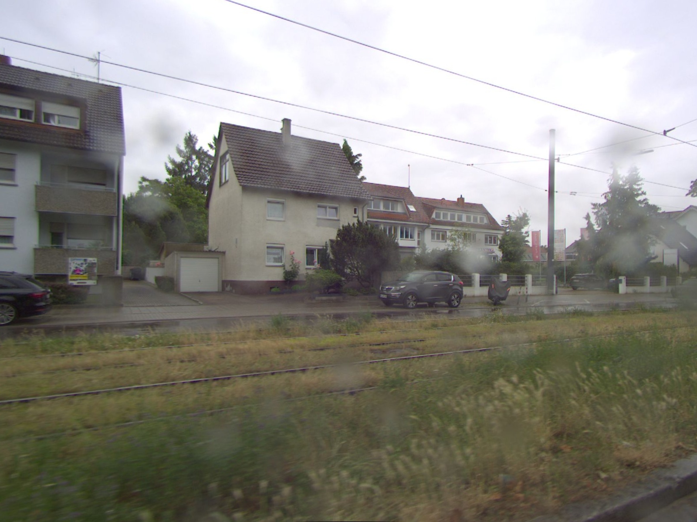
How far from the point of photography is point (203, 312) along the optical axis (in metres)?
15.4

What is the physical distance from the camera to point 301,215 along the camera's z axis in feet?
87.0

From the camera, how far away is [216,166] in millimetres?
29824

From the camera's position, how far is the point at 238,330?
10072 mm

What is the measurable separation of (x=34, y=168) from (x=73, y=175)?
2030 millimetres

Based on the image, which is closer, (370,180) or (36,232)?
(36,232)

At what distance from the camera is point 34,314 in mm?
13549

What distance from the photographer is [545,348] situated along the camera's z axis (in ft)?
18.7

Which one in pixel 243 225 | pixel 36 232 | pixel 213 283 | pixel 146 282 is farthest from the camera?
pixel 146 282

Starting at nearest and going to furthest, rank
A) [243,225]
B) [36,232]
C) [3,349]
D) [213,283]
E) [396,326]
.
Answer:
[3,349] → [396,326] → [36,232] → [243,225] → [213,283]

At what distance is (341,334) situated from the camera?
10118 millimetres

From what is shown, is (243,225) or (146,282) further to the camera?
(146,282)

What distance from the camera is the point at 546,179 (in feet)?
98.9

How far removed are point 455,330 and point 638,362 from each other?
5.47m

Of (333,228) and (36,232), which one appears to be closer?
(36,232)

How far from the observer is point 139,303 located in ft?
57.9

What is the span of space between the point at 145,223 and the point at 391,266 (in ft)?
111

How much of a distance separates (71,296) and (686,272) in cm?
4965

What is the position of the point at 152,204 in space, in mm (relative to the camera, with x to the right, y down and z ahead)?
(-21579, -5969, 47402)

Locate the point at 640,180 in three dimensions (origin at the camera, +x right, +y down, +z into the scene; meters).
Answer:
(27.30, -7.27, 40.11)

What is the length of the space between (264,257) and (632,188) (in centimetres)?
3581

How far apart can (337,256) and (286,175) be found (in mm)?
7147

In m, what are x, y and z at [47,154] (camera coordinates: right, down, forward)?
(-14.67, -5.00, 21.00)
